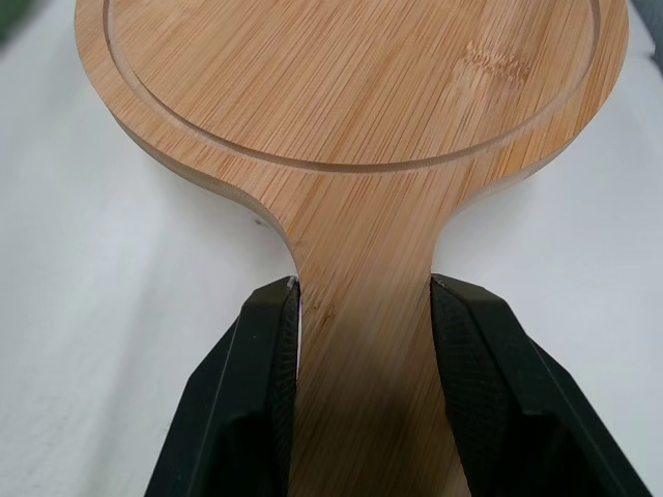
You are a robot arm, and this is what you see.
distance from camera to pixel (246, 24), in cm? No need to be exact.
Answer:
13 cm.
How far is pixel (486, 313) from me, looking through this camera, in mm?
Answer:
72 mm.
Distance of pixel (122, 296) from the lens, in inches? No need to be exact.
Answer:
6 in.
